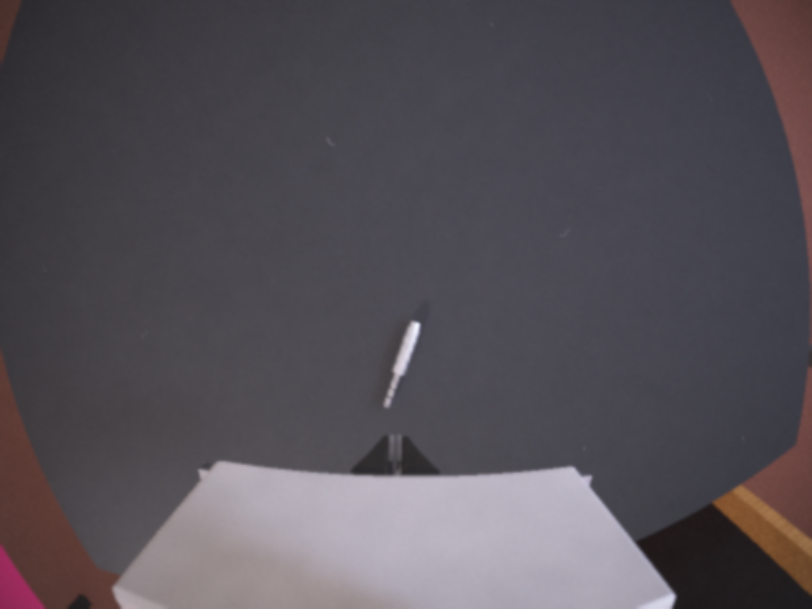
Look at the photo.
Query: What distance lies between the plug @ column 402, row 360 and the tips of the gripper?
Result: approx. 11.3 cm
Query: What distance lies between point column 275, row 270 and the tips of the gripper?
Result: approx. 17.6 cm
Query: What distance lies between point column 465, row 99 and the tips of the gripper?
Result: approx. 24.8 cm
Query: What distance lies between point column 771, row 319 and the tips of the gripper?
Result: approx. 42.5 cm
